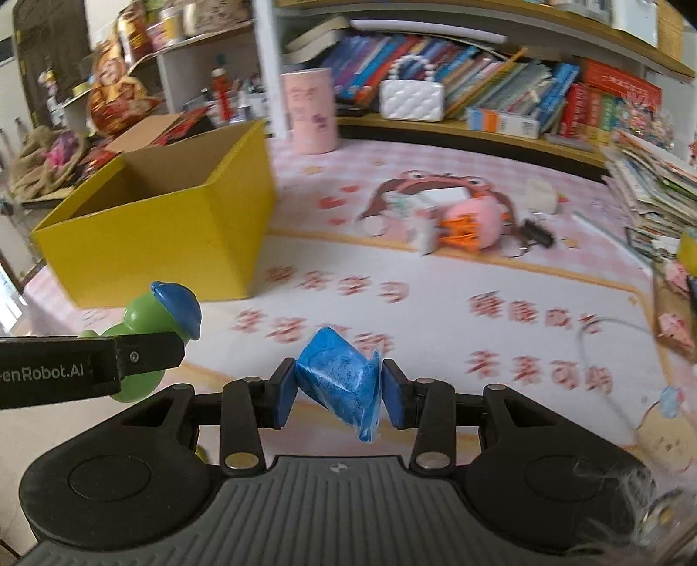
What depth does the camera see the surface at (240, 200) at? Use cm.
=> 29.8 cm.
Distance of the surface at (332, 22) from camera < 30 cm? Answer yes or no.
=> No.
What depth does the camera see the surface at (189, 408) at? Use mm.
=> 78 mm.
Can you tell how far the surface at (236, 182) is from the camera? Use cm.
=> 28.6 cm.
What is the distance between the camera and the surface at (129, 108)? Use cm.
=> 76.4 cm.
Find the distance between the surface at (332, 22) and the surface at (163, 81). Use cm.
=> 56.9 cm.
